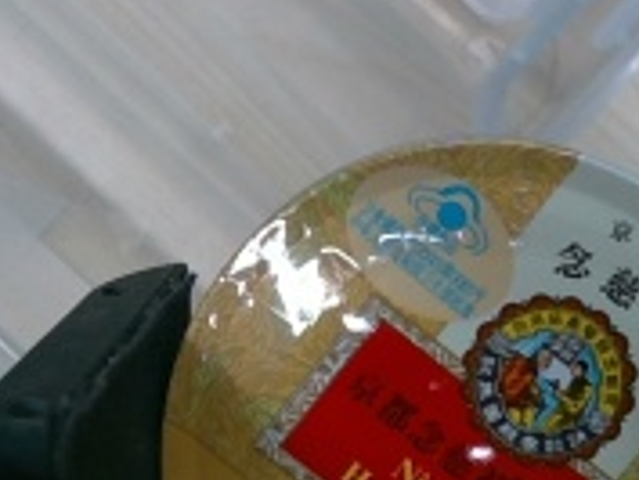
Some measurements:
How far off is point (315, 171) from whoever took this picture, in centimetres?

26.7 centimetres

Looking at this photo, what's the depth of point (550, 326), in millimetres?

69 millimetres

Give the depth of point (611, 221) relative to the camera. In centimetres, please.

6.8 centimetres

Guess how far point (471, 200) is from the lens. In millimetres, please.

69 millimetres

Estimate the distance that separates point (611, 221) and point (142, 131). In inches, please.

8.7 inches

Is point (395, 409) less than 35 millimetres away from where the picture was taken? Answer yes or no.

no

